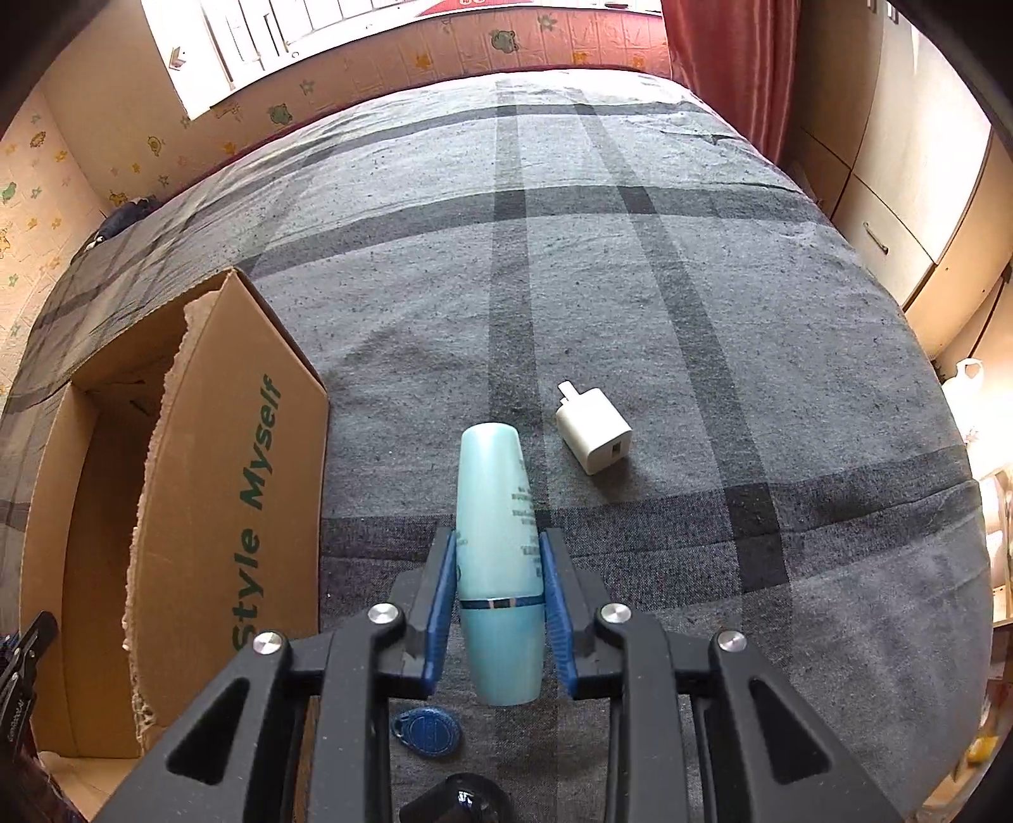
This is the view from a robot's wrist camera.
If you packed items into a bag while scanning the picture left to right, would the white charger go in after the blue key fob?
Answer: yes
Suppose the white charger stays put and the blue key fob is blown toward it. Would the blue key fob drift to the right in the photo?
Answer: yes
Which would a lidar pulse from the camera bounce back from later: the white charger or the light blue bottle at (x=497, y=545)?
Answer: the white charger
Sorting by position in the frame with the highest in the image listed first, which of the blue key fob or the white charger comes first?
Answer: the white charger
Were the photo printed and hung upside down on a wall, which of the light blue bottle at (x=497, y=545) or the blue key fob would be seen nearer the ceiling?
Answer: the blue key fob
